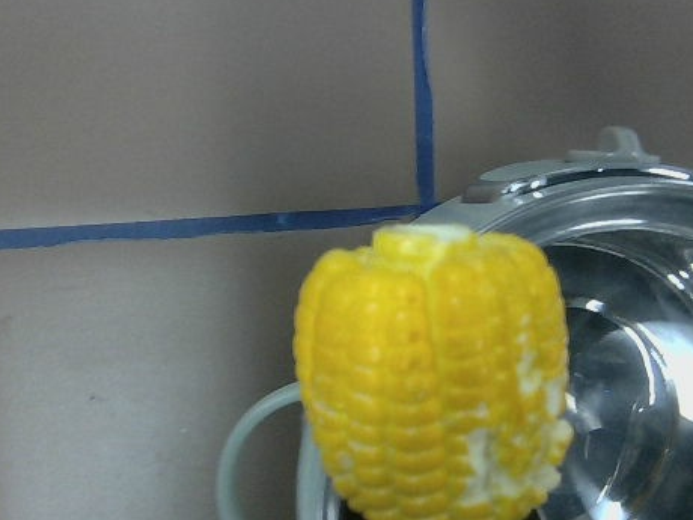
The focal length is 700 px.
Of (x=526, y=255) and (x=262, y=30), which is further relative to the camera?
(x=262, y=30)

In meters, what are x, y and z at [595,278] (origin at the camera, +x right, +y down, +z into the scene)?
(0.125, 0.009, 0.347)

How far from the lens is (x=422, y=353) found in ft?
0.383

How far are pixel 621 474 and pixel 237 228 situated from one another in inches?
9.58

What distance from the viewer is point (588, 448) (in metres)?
0.363

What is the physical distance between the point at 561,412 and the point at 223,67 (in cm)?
29.9

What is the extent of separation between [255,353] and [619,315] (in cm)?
19.5

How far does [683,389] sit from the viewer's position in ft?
1.147

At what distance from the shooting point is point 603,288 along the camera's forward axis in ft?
1.146

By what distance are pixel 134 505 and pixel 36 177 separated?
7.25 inches

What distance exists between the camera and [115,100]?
14.65 inches

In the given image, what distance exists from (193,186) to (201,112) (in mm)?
39

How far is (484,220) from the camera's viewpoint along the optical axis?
25.4 centimetres

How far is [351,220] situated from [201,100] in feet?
0.336

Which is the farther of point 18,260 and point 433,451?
point 18,260

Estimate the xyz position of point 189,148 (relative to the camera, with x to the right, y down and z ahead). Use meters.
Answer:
(-0.084, -0.059, 0.376)

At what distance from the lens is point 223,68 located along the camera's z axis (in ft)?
1.227

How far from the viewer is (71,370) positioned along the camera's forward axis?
0.381 metres

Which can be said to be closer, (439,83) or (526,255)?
(526,255)

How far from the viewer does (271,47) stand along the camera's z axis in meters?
0.375

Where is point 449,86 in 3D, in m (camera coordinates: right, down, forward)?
(0.057, -0.095, 0.381)
